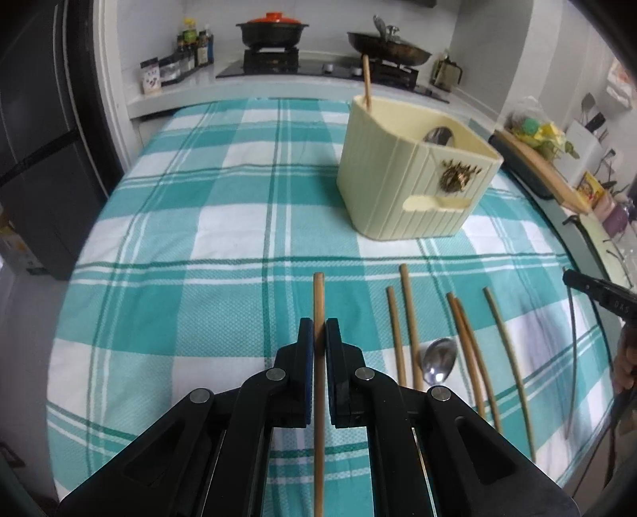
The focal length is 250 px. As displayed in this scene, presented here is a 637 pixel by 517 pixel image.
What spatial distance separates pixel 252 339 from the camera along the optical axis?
7.46 inches

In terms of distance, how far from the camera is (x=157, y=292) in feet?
0.656

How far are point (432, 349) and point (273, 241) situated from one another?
0.599 ft

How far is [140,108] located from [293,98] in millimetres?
422

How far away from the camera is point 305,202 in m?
0.291

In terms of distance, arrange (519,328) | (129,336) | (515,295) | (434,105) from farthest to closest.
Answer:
(434,105), (515,295), (519,328), (129,336)

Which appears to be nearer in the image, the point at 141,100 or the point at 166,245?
the point at 166,245

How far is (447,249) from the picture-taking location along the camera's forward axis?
276 millimetres

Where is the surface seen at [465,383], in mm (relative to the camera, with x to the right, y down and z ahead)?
(137, 111, 177)

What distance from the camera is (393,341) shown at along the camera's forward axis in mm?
201

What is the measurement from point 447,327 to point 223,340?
20.7cm

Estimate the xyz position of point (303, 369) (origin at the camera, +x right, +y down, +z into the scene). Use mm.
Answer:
(-4, 36, 77)

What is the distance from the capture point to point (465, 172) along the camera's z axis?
19.7 cm

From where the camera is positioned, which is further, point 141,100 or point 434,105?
point 434,105

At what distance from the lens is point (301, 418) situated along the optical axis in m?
0.061

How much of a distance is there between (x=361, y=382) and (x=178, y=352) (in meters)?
0.169

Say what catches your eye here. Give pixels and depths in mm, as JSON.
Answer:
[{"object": "light brown wooden chopstick", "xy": [318, 302], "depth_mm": 131}, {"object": "ribbed holder", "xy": [398, 175], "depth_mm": 197}, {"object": "spoon", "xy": [438, 360], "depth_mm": 174}, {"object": "cloth", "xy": [223, 222], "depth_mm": 259}, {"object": "brass-coloured emblem", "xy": [457, 177], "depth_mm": 199}]

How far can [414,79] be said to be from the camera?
2.178ft
